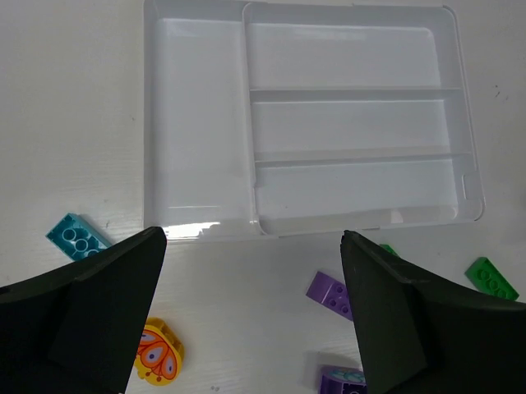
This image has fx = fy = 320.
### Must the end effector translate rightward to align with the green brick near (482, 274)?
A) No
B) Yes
B

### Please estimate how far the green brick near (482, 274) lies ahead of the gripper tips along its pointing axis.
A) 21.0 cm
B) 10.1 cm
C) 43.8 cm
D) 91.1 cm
B

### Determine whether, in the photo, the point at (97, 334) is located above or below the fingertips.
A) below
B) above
A

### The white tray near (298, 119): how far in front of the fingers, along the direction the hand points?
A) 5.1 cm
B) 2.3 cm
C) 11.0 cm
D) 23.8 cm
D

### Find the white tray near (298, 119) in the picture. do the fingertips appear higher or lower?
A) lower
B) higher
A

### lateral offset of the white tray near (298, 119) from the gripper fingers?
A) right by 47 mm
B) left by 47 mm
A

